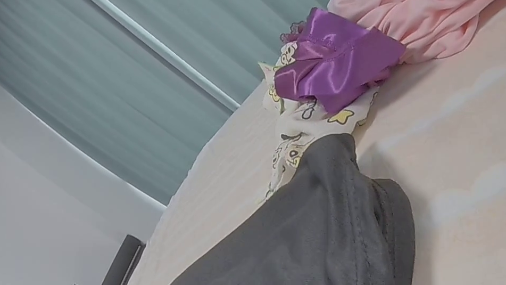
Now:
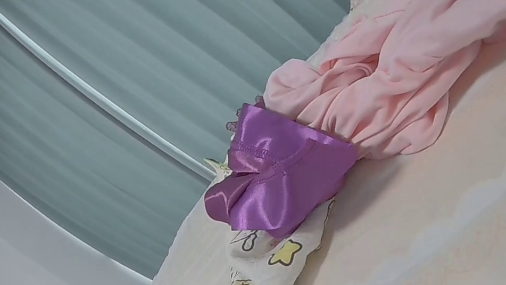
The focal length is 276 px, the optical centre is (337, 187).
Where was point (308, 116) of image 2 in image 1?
[367, 22]
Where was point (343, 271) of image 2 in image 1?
[385, 130]
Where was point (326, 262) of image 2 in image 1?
[369, 129]
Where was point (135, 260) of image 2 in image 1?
[151, 185]
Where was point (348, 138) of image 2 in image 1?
[398, 40]
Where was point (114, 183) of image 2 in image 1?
[137, 107]
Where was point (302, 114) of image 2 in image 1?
[362, 20]
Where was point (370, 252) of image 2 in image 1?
[408, 115]
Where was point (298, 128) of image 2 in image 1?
[357, 29]
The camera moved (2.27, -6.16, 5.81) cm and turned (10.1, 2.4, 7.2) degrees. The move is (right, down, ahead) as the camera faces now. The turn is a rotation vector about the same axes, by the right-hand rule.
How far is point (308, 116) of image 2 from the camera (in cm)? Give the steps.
In image 1: (367, 22)
Lens distortion: too large to triangulate
Depth by eye ≈ 20.7 cm
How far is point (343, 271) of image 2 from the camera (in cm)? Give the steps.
In image 1: (385, 130)
Lens distortion: small
Corrected for the turn = (385, 130) rotated by (-10.1, -2.4, -7.2) degrees = (368, 175)
Disparity in y = 175 - 271 = -96 px
Pixels from centre = 175 - 187 = -12 px
Depth = (focal length · move down - pixels from centre · move ahead) / disparity = (276 · (-6.16) - (-12) · 5.81) / (-96) = (-1700.16 - (-69.72)) / (-96) = -1630.44 / (-96) = 17.0 cm
